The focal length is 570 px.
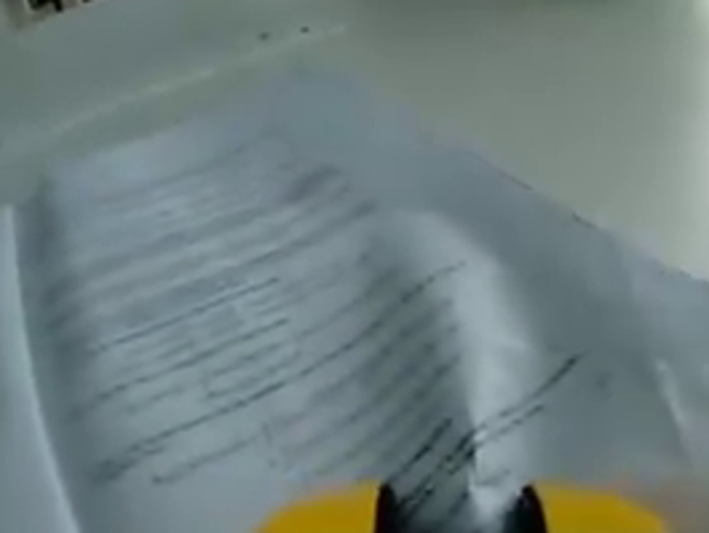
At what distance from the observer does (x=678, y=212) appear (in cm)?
20.2

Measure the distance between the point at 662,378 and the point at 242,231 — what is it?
6.05 inches

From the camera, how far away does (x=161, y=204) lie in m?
0.233

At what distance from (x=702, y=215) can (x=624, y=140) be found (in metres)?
0.069

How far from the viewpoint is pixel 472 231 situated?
0.196 metres

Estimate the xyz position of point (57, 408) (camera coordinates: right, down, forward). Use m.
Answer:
(-0.093, 0.044, 0.153)

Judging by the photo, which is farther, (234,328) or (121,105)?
(121,105)

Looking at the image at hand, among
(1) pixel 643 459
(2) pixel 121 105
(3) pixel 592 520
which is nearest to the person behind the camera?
(3) pixel 592 520

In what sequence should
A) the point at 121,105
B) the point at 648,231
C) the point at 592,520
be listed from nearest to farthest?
1. the point at 592,520
2. the point at 648,231
3. the point at 121,105

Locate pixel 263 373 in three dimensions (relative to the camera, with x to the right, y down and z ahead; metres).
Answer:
(-0.026, 0.030, 0.157)

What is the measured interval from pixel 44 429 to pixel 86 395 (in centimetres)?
1.8

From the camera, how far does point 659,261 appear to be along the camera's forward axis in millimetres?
182

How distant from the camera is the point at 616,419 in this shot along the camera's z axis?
127 mm

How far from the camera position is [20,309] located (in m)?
0.191

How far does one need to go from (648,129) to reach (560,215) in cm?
11.1

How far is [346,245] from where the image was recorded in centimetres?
20.0

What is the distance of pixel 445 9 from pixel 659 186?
316 mm

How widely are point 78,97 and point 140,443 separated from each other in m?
0.356

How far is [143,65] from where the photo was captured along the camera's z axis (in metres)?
0.440

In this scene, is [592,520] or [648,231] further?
[648,231]

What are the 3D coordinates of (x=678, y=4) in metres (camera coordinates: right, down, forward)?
(0.321, -0.268, 0.459)

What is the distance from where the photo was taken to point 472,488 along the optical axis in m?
0.121

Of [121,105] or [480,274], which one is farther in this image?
[121,105]
